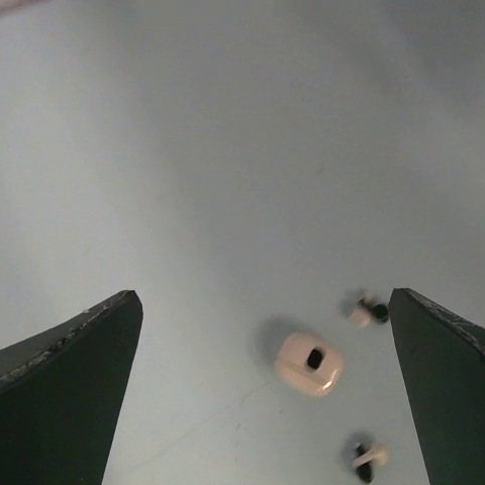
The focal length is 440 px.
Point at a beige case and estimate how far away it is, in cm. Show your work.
Location: (308, 363)
Edges: (280, 349), (338, 378)
Size in the image = √((338 - 280)² + (378 - 349)²) = 65 px
True size ≈ 5.4 cm
Depth = focal length · true size / size in the image = 440 · 5.4 / 65 = 36.6 cm
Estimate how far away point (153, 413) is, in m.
0.357
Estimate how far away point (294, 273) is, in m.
0.386
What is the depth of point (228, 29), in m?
0.406
